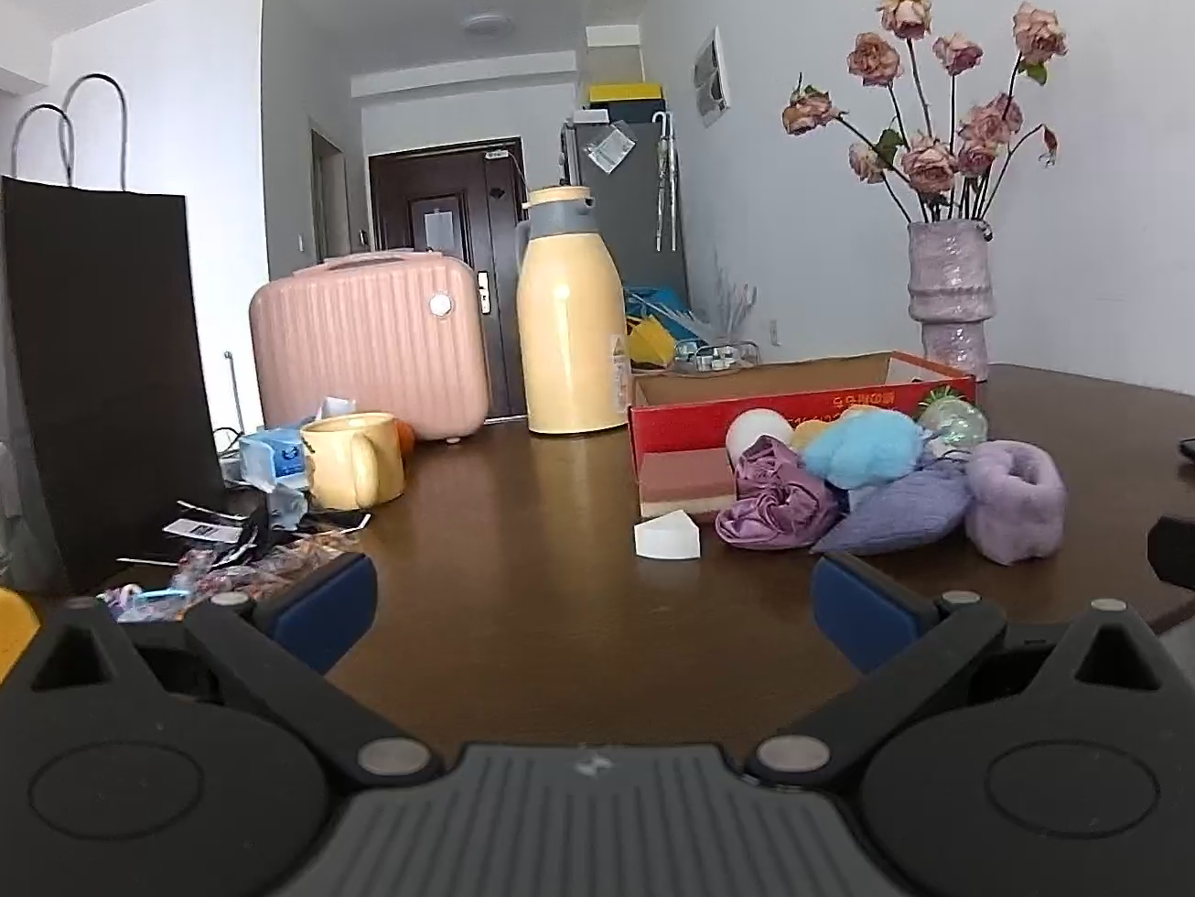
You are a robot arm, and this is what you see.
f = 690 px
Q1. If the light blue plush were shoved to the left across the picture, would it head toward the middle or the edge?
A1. The middle.

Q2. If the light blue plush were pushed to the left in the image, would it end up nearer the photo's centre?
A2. Yes.

